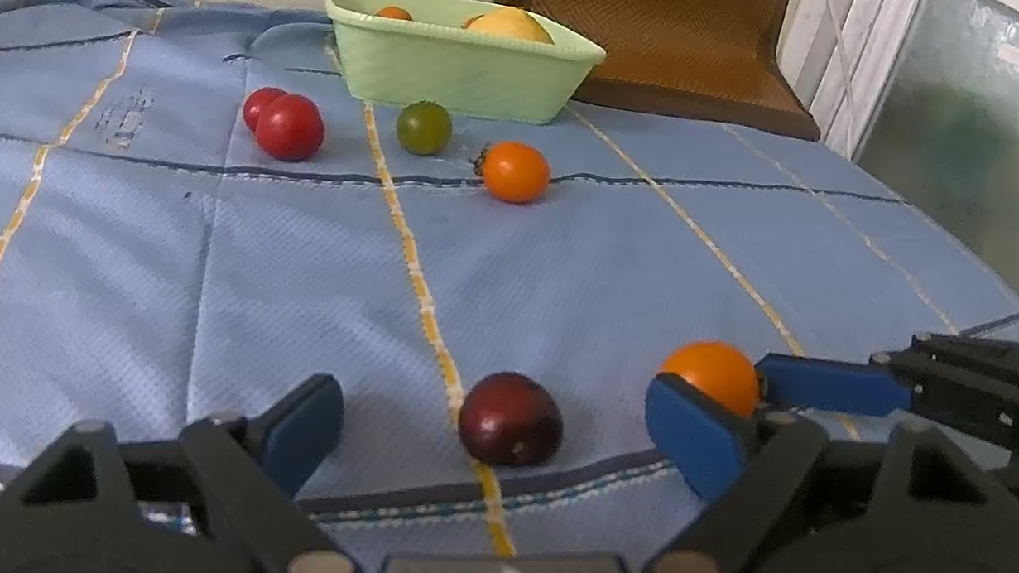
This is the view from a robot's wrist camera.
Judging by the photo, is the heaped green basket near (397, 62) more to the left or more to the right than the orange tomato near (715, 368)? left
If the orange tomato near (715, 368) stays put, which way does the green tomato near (420, 126) go to reach it, right or left? right
With the gripper camera view in mind, would the green tomato near (420, 126) be wider than 0.053 m? True or false? false
Which way, left or right, should the orange tomato near (715, 368) be dragged across the image to reach the dark red fruit near (508, 414)? left
